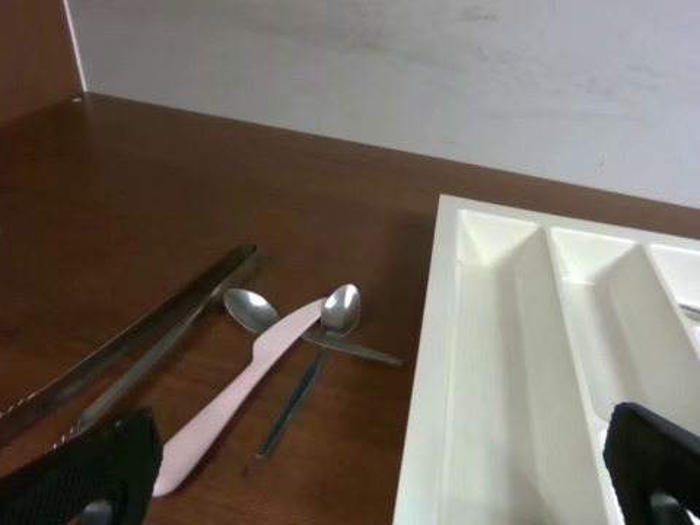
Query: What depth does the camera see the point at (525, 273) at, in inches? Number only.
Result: 15
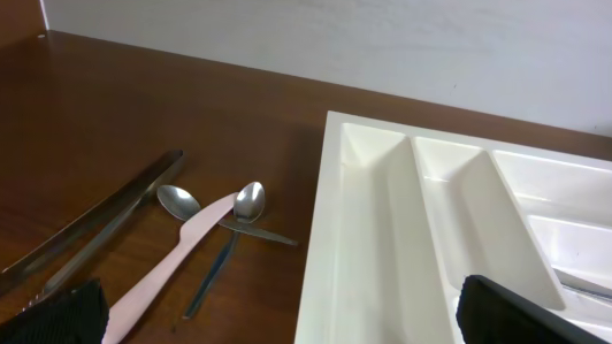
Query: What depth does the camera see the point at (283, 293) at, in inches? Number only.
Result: 11
